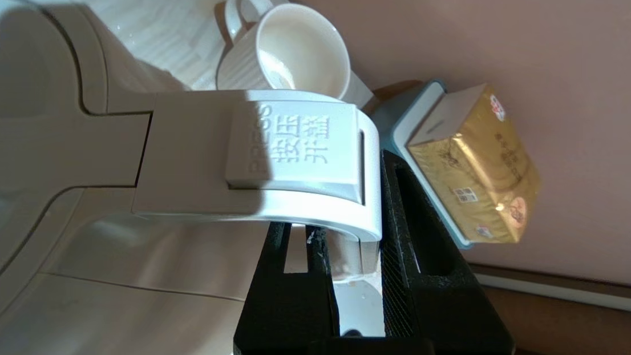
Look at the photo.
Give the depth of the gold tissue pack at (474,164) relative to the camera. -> The camera depth at the gold tissue pack at (474,164) is 32.6 centimetres.
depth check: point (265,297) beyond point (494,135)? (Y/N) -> N
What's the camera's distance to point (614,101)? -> From where the picture was taken, point (614,101) is about 32.3 centimetres away.
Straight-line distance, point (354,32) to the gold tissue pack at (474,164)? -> The 3D distance between point (354,32) and the gold tissue pack at (474,164) comes to 19.7 centimetres.
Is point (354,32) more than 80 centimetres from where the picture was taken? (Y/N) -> N
